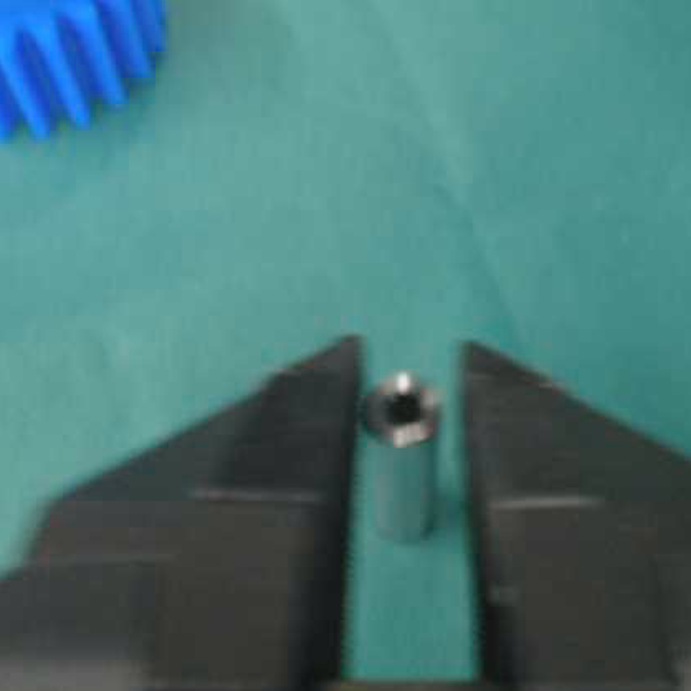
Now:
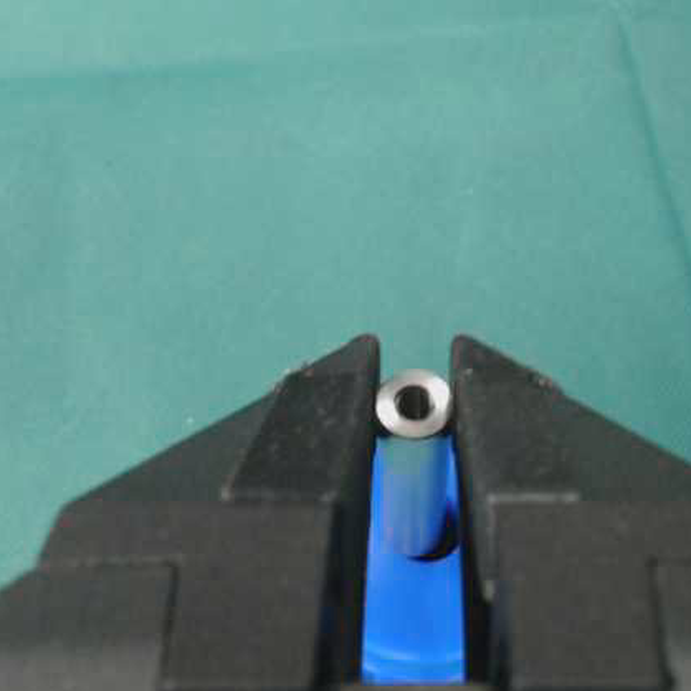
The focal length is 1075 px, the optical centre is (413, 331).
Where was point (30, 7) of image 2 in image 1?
out of view
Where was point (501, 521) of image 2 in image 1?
on the gripper
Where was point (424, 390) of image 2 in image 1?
moved
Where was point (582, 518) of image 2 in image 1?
on the gripper
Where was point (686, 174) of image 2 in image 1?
out of view
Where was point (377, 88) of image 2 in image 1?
out of view
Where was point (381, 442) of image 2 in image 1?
moved
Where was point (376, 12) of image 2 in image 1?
out of view
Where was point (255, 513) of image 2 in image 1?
on the gripper
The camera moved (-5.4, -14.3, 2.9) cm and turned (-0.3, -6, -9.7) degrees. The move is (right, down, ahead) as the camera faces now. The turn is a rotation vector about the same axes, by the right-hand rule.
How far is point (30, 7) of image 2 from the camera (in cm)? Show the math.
Match in image 1: out of view, so can't triangulate
Depth ~ 32.4 cm
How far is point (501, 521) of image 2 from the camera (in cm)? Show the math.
Match in image 1: it moves with the camera, so can't triangulate
Depth ~ 9.6 cm
